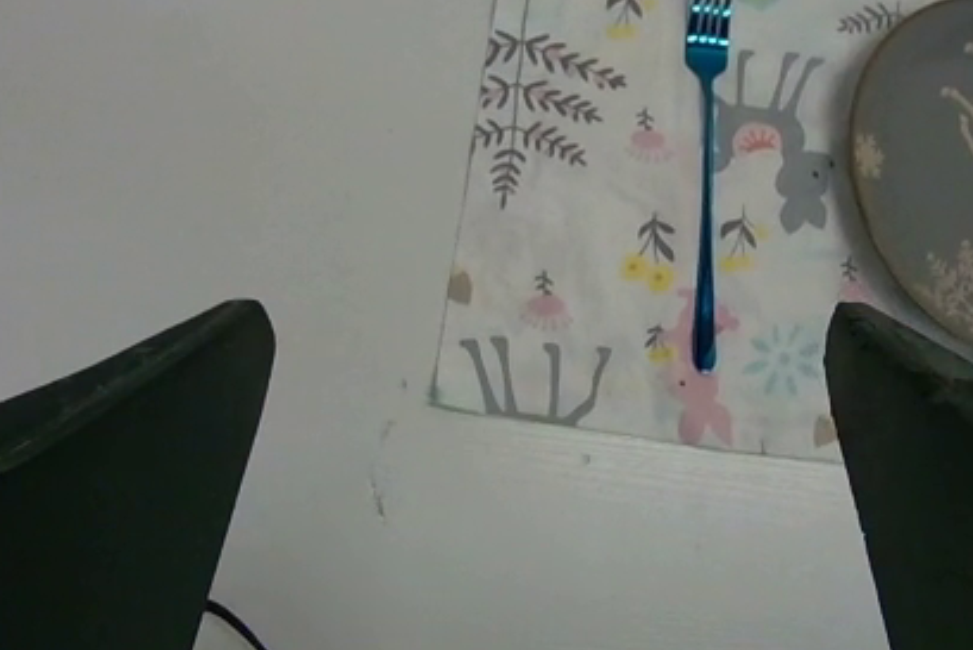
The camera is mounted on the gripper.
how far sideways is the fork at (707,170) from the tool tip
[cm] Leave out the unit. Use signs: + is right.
7.2
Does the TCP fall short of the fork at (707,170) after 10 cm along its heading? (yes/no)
Yes
